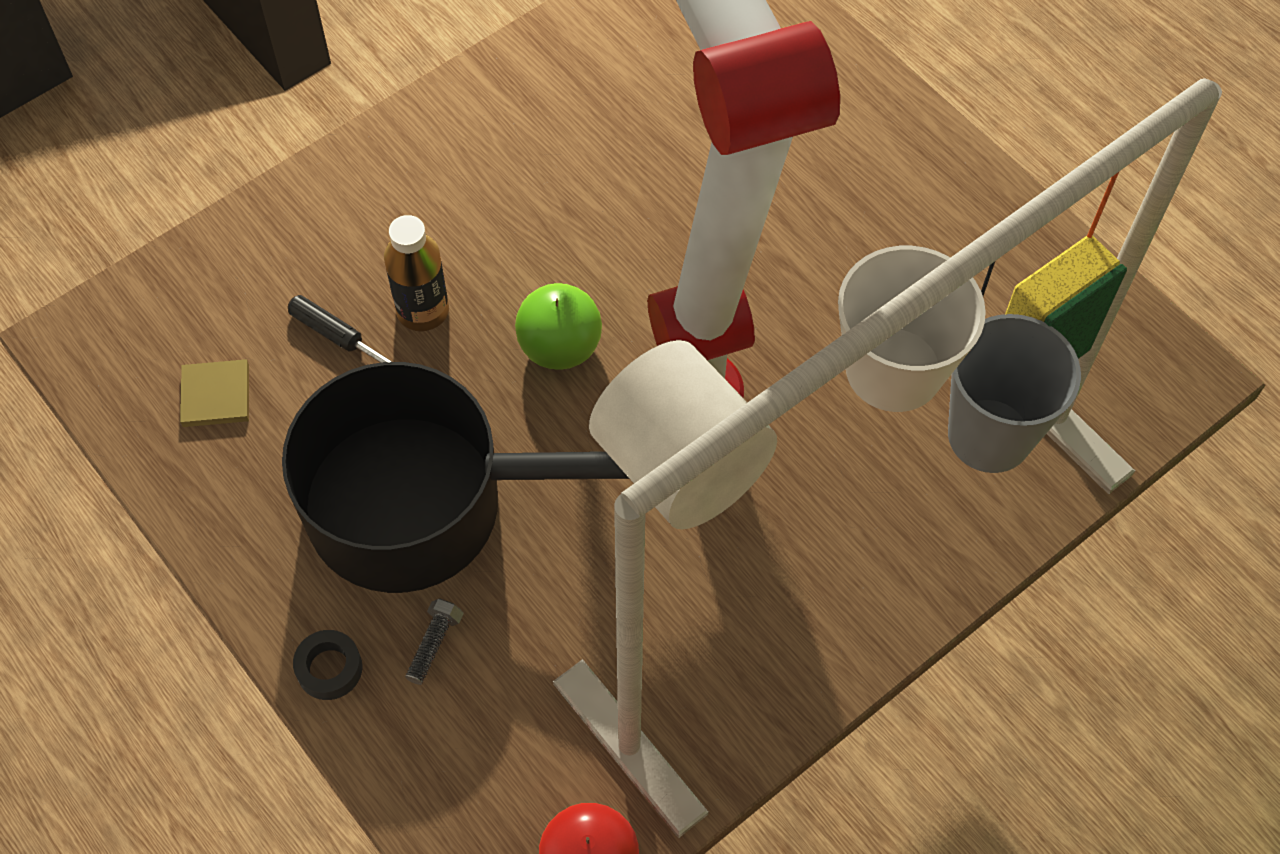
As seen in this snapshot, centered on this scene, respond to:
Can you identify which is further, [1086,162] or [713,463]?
[1086,162]

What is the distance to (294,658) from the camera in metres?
1.385

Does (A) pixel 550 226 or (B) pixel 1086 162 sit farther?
(A) pixel 550 226

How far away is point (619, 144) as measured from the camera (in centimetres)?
164.9

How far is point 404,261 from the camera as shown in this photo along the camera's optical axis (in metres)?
1.463

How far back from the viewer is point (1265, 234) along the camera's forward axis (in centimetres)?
274.2

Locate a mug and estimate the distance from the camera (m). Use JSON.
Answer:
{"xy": [671, 420], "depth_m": 1.010}

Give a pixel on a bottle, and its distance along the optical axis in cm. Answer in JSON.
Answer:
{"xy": [415, 275], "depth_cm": 147.2}

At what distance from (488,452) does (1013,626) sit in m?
1.213

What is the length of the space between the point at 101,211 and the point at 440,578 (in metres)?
1.565

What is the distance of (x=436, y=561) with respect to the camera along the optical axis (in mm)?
1394

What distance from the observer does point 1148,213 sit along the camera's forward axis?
122.0 centimetres

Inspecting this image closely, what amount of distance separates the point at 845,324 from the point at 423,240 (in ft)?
1.700

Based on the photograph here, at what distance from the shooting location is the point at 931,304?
3.384 feet

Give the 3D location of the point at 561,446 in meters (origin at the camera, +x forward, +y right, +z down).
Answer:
(1.497, -0.068, 0.017)

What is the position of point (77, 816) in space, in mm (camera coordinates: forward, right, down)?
(2294, -749, 519)

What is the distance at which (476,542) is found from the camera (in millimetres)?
1426

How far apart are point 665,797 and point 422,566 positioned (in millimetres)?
268

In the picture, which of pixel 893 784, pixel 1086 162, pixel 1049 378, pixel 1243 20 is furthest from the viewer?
pixel 1243 20
